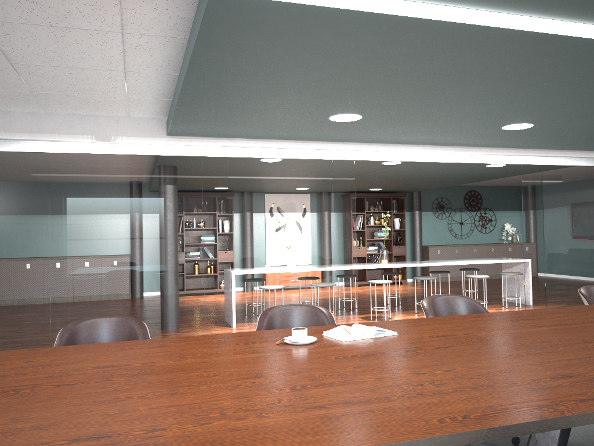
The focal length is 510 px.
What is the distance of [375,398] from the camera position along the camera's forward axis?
1.40 meters

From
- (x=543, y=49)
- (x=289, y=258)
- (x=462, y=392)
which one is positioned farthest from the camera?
(x=289, y=258)

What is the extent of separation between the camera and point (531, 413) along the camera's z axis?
1262mm

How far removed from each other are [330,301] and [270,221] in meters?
0.99

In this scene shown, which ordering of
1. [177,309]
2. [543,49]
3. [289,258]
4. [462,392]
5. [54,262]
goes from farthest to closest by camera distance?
[289,258] > [177,309] > [54,262] > [543,49] > [462,392]

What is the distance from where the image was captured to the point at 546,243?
19.1 feet

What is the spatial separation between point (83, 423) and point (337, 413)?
0.62 meters

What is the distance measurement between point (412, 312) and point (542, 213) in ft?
7.66

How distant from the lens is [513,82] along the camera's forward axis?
306cm

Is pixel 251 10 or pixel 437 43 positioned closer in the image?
pixel 251 10

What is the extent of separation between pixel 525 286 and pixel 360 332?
166 inches

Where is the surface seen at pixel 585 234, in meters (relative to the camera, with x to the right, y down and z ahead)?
(3.35, 0.13, 5.98)

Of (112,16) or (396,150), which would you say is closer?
(112,16)

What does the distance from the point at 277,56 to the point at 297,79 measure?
409 mm

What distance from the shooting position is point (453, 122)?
4.16 meters

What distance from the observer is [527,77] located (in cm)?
297

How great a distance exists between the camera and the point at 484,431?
1.17 metres

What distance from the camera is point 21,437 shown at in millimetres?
1178

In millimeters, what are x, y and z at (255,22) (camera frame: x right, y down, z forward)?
(-171, -826, 2119)

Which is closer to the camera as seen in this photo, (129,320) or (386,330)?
(386,330)

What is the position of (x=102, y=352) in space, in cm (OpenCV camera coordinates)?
(-76, 51, 203)

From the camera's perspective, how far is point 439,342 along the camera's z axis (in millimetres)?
2090

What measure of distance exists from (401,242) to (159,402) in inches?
407
